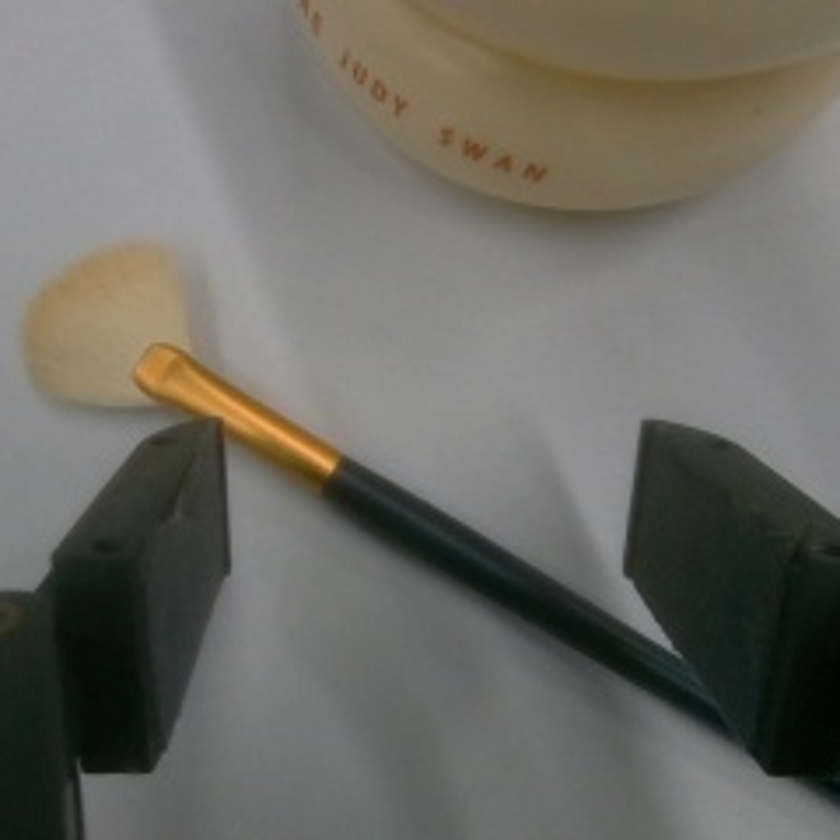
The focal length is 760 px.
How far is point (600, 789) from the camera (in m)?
0.111
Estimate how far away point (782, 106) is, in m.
0.110
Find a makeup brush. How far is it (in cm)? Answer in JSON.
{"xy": [99, 313], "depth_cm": 11.7}
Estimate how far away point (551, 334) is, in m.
0.129
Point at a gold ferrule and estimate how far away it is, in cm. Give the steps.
Pixel: (173, 376)
Endpoints: (140, 359), (333, 466)
Size in pixels = sqrt((333 - 140)^2 + (466 - 359)^2) = 221 px
Physical size ≈ 3.4 cm
Depth = focal length * physical size / size in pixels = 760 * 3.4 / 221 = 11.7 cm
